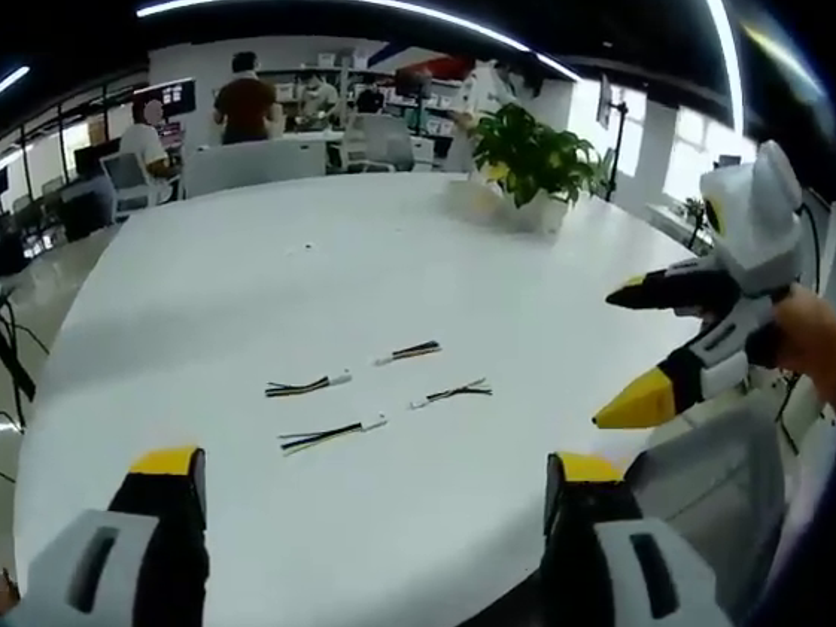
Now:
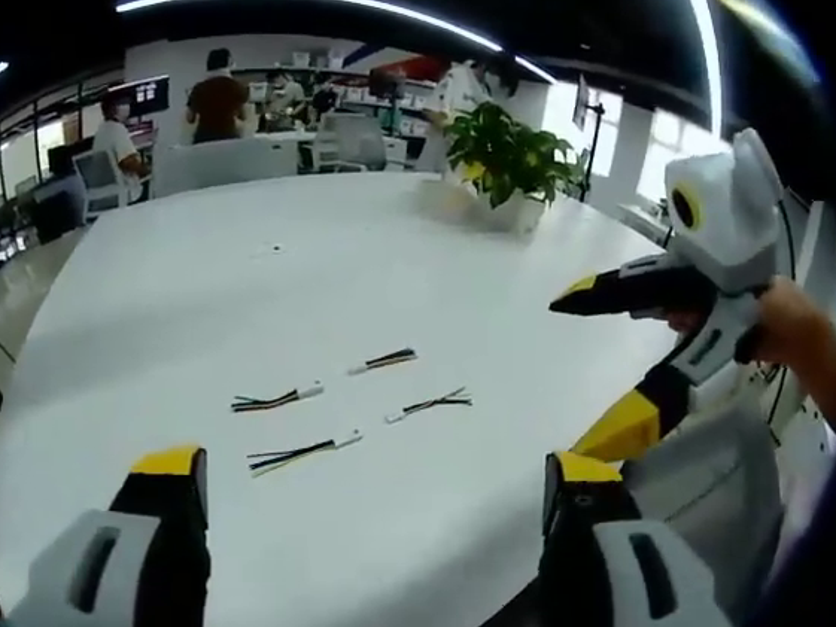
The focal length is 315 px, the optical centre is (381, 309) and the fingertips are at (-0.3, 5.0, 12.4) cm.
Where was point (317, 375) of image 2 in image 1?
[346, 364]
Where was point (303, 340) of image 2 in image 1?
[332, 332]
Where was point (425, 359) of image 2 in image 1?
[448, 351]
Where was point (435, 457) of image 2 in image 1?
[456, 443]
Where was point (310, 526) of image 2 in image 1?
[336, 503]
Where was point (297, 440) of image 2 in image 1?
[326, 422]
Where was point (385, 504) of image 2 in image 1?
[406, 484]
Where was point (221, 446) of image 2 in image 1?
[252, 428]
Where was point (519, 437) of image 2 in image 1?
[536, 426]
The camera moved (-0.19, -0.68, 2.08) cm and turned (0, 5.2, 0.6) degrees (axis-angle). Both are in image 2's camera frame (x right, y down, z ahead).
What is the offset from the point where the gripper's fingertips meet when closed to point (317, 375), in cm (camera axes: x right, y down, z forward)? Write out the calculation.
Same point in image 1: (346, 364)
Lens distortion: small
Without the rotation = (346, 364) rotated by (0, -5.2, -0.6) degrees = (317, 365)
Shift in y = 365 - 375 = -10 px
Pixels from centre = 365 - 309 = 56 px
Depth = (focal length * move down - pixels from centre * move ahead) / shift = (315 * (-0.68) - 56 * 2.08) / (-10) = (-214.2 - 116.48) / (-10) = -330.68 / (-10) = 33.1 cm
Right of the camera: about -7.0 cm
Down from the camera: about 7.1 cm
From the fingertips = (right, down, depth) - fingertips = (-7.0, 7.1, 33.1) - (-0.3, 5.0, 12.4) = (-6.7, 2.1, 20.7) cm
Would the fingertips close on that exact spot? no
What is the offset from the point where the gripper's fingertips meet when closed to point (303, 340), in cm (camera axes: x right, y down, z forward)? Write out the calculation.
Same point in image 1: (332, 332)
Lens distortion: small
Without the rotation = (332, 332) rotated by (0, -5.2, -0.6) degrees = (302, 333)
Shift in y = 333 - 340 = -7 px, too small to triangulate
Estimated depth: about 36.5 cm
Right of the camera: about -9.3 cm
Down from the camera: about 3.6 cm
From the fingertips = (right, down, depth) - fingertips = (-9.3, 3.6, 36.5) - (-0.3, 5.0, 12.4) = (-9.0, -1.4, 24.1) cm
Would the fingertips close on that exact spot? no
